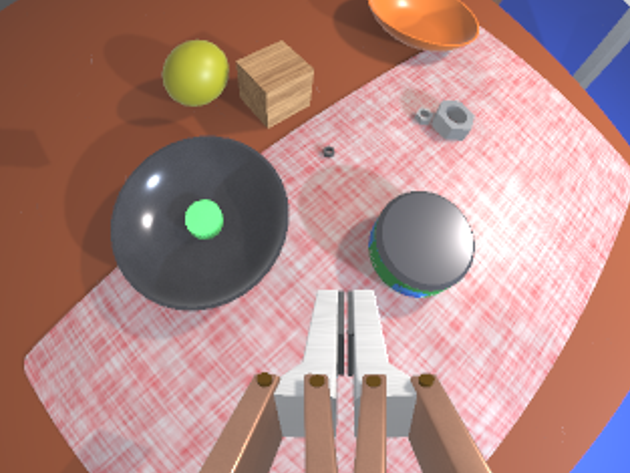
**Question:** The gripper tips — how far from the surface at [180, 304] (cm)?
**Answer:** Roughly 14 centimetres.

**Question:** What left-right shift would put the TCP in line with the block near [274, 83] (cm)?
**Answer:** Should be 6 centimetres left.

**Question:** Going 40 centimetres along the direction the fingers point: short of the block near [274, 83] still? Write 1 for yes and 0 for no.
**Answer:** 0

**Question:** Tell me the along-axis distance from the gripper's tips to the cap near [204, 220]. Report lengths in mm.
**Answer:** Something like 133 millimetres.

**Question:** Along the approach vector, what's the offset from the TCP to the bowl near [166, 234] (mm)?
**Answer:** The bowl near [166, 234]: 130 millimetres.

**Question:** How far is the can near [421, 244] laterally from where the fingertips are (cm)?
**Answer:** Just about 6 centimetres right.

